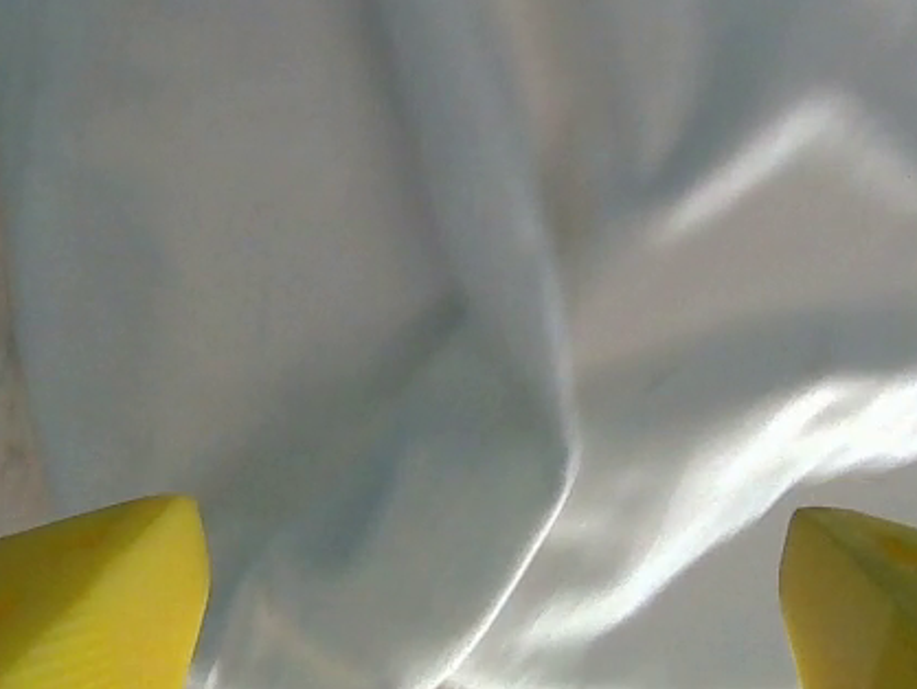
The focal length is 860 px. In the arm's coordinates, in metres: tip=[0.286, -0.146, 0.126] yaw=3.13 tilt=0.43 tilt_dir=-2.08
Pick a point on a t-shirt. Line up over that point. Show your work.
T-shirt: at (503, 150)
Where the gripper would land: (393, 333)
Gap right in the image ≈ 0.025 m
Gap up in the image ≈ 0.043 m
Image right, in the arm's axes = (cos(yaw), sin(yaw)) = (cos(3.13), sin(3.13)) = (-1.000, 0.012)
Image up, in the arm's axes = (-sin(yaw), cos(yaw)) = (-0.012, -1.000)
Move = gap right * image right + gap up * image up = 0.025 * (-1.000, 0.012) + 0.043 * (-0.012, -1.000) = (-0.026, -0.043) m
Goal = tip + move = (0.286, -0.146) + (-0.026, -0.043) = (0.260, -0.189) m
Distance to move = sqrt((-0.026)^2 + (-0.043)^2) = 0.050 m
Already lined up (within 0.02 m)? 0.050 >= 0.02, so no
